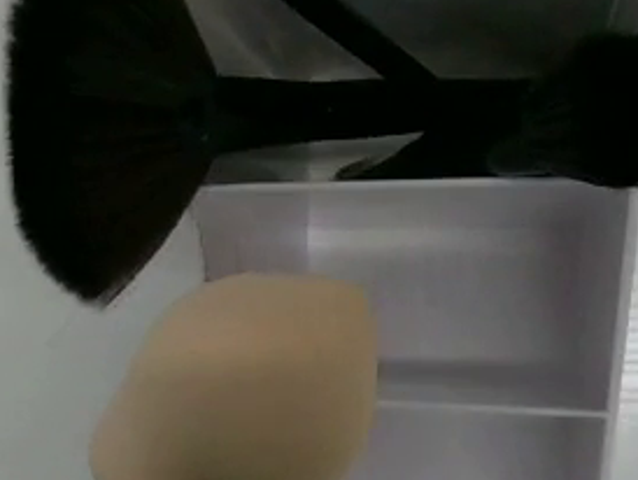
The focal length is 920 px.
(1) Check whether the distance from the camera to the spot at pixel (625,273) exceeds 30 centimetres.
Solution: No.
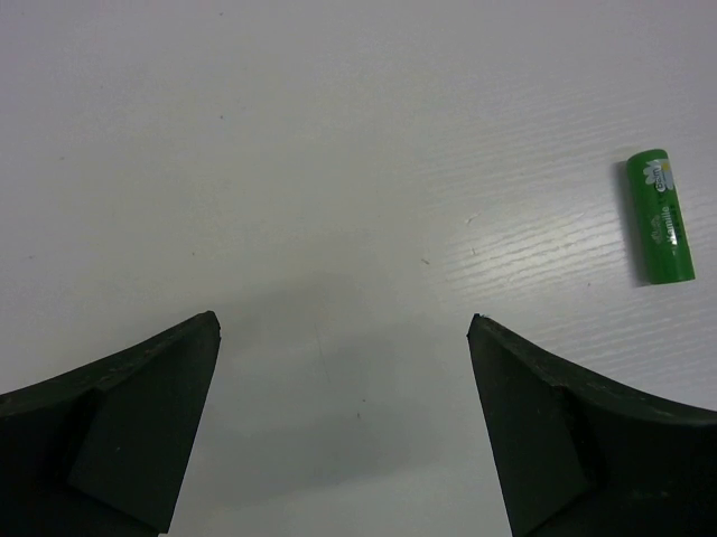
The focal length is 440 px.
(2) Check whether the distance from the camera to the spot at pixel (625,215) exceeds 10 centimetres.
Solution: Yes.
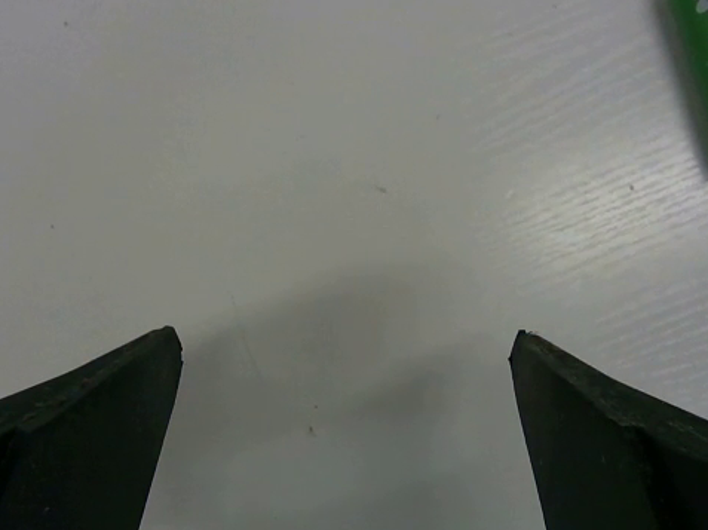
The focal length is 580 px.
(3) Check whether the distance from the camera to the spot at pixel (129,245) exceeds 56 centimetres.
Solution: No.
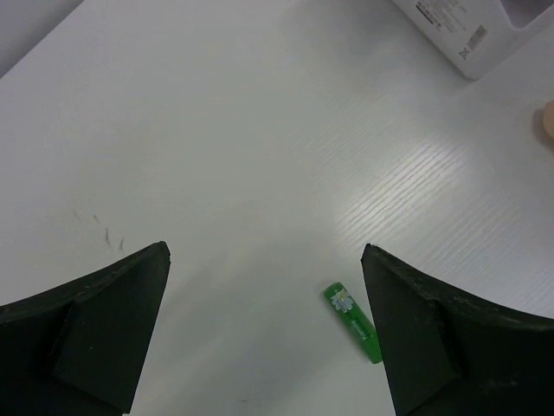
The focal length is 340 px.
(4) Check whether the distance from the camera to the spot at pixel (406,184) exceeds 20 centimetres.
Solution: Yes.
